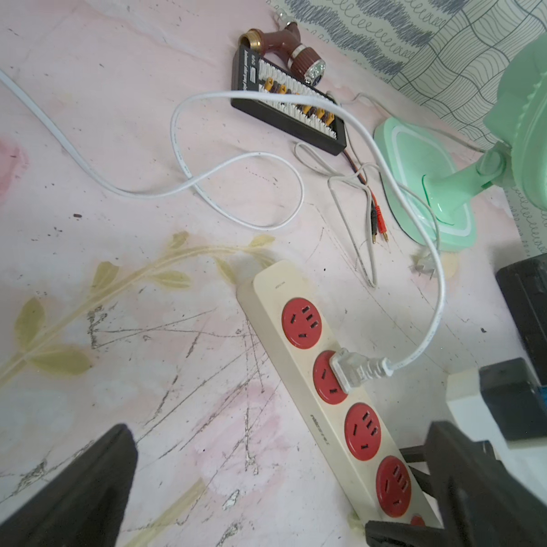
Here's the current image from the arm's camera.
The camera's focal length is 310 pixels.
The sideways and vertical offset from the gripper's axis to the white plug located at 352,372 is 5.3 cm right and 8.1 cm down.
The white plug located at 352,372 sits 22.9 cm from the camera.
